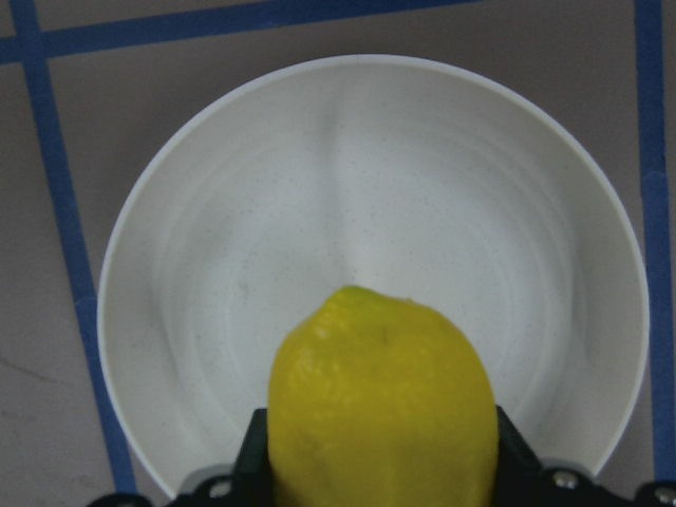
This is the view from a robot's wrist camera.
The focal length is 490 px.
### How much is the distance from point (50,142) to point (205,176), in inches? Roughly is fine.
3in

### what depth is point (199,319) at
Use inches. Roughly is fine.
8in

### What's the camera's distance to point (50,142), in inches? Roughly is fine.
8in

### I need to know: is point (95,212) over 5.5in from the camera?
yes

### Distance of point (199,319) relative to point (569,277), in inches? Roughly is fine.
6in

